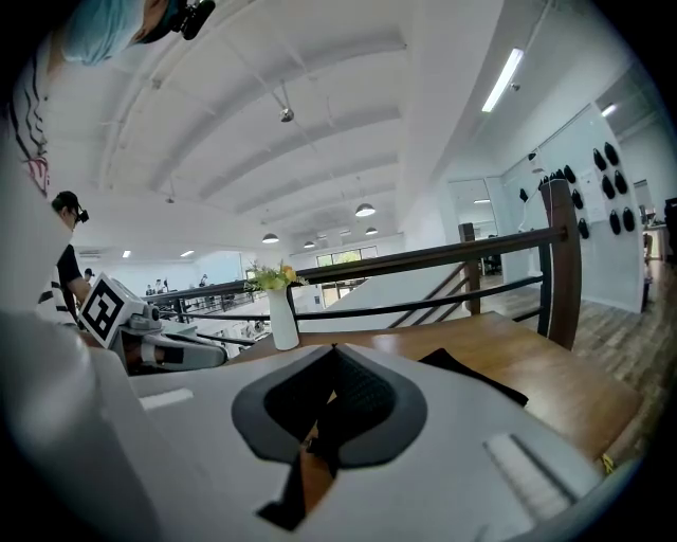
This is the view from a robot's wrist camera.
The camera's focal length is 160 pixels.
Prompt: Nearer to camera: the point at (313, 142), or the point at (361, 338)?
Response: the point at (361, 338)

Prompt: How much farther than the point at (479, 319) is the point at (233, 154) from the camera? Answer in centimetres. Round it.
Response: 216 cm

Prompt: What depth does the camera see the point at (458, 218) at? Answer in centimetres. Round it.
Response: 271 cm

Prompt: Which of the point at (216, 137) and the point at (355, 134) is at the front, depth-wise?
Response: the point at (216, 137)

Prompt: Determine the distance from the point at (355, 134) to the point at (479, 319). Answer in centimetres. Round it.
Response: 374 cm

Prompt: What's the distance between the point at (216, 137) and the point at (361, 338)? Answer in centimetres. Round it.
Response: 386 cm

